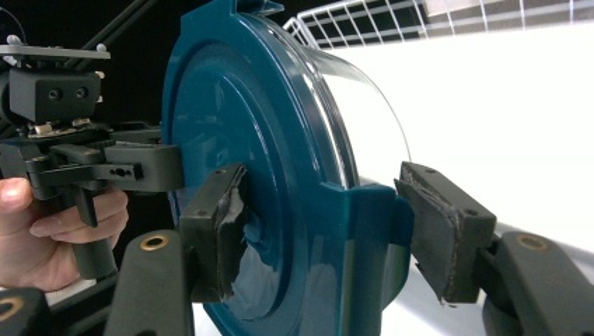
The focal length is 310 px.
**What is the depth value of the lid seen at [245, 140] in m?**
0.098

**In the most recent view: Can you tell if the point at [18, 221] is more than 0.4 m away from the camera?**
Nope.

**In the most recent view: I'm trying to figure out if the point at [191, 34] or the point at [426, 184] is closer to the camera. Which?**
point at [426, 184]

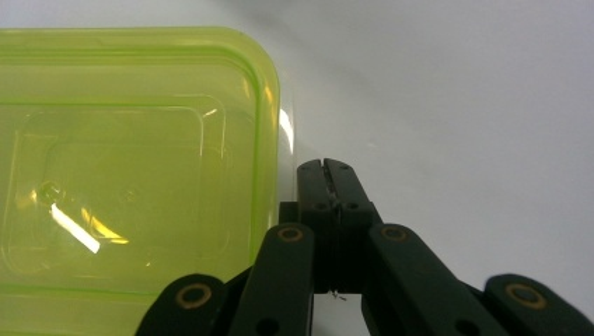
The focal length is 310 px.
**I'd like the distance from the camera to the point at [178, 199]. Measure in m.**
0.134

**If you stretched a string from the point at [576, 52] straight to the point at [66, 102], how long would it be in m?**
0.243

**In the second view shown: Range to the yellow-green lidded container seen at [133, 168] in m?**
0.139

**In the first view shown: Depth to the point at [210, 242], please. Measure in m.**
0.069

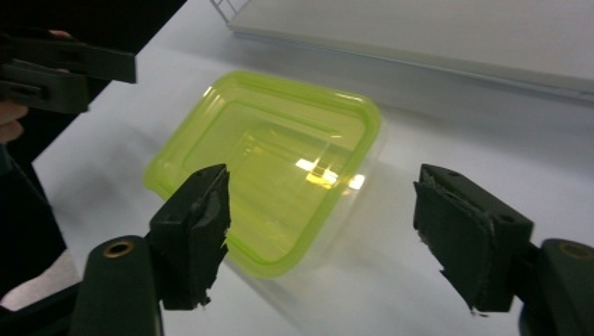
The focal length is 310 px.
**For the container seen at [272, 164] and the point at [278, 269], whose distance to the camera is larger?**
container seen at [272, 164]

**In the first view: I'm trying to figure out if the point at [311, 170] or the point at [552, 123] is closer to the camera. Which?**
point at [311, 170]

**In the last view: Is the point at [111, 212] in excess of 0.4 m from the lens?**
Nope.

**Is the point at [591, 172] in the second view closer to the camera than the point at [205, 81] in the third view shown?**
Yep.

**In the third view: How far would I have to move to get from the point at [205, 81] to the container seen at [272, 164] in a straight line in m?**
0.168

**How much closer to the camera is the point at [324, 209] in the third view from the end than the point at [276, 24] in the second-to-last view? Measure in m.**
0.079

